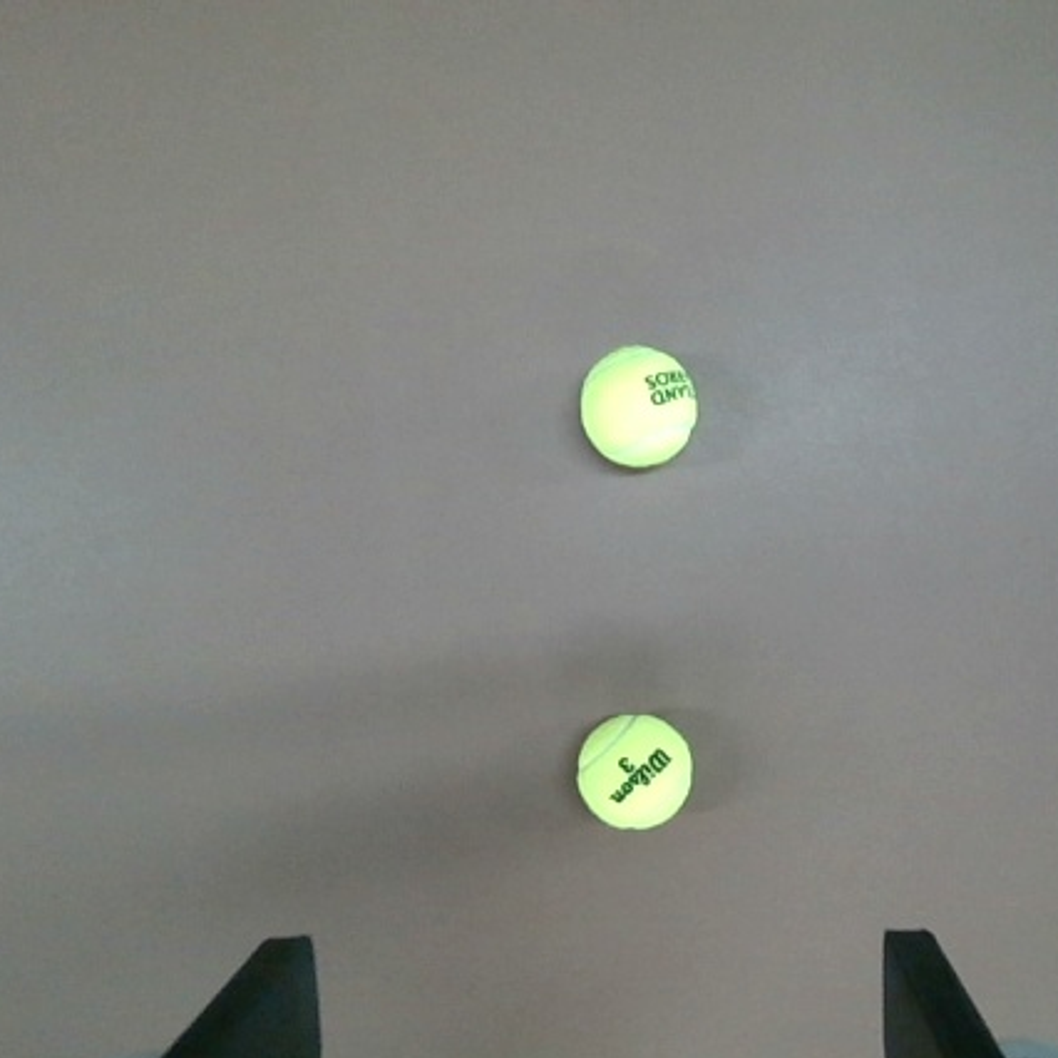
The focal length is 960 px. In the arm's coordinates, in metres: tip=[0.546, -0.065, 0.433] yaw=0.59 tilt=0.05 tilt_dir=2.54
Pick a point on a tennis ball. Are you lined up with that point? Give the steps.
Tennis ball: pixel (634, 771)
Where the gripper would land: (652, 643)
Error right in the image: about -0.010 m
Error up in the image: about -0.065 m
Image right, in the arm's axes = (cos(yaw), sin(yaw)) = (cos(0.59), sin(0.59)) = (0.831, 0.556)
Image up, in the arm's axes = (-sin(yaw), cos(yaw)) = (-0.556, 0.831)
Move = error right * image right + error up * image up = -0.010 * (0.831, 0.556) + (-0.065) * (-0.556, 0.831) = (0.028, -0.060) m
Goal = tip + move = (0.546, -0.065) + (0.028, -0.060) = (0.574, -0.125) m
Distance to move = sqrt(0.028^2 + (-0.060)^2) = 0.066 m
Lined up (within 0.02 m)? 0.066 >= 0.02, so no
